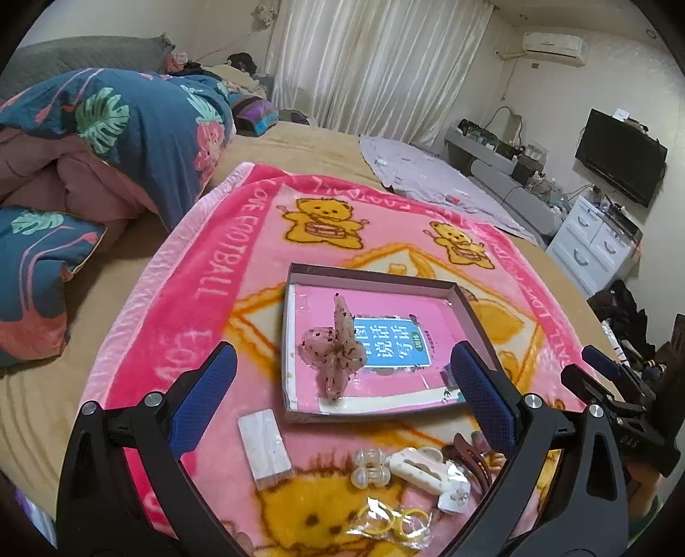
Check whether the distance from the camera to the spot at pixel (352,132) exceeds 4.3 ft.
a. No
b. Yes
b

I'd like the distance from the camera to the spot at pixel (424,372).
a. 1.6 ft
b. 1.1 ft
b

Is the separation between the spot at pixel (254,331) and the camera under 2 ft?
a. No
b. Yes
b

